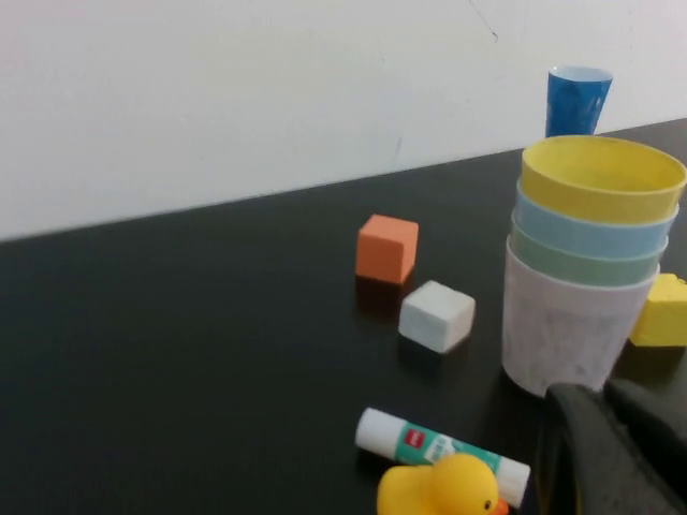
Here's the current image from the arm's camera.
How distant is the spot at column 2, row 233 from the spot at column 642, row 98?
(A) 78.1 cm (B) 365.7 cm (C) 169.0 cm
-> (A) 78.1 cm
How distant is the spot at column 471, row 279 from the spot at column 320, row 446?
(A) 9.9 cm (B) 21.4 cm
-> (B) 21.4 cm
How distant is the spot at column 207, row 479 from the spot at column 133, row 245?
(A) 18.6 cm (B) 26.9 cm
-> (B) 26.9 cm
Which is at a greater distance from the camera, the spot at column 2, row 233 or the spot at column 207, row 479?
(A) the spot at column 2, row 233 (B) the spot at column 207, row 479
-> (A) the spot at column 2, row 233
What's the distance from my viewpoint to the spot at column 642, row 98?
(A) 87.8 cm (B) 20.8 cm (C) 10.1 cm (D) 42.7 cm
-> (A) 87.8 cm
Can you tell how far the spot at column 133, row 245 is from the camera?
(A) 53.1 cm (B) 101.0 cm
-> (A) 53.1 cm
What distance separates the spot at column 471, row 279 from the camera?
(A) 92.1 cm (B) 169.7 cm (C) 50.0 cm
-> (C) 50.0 cm
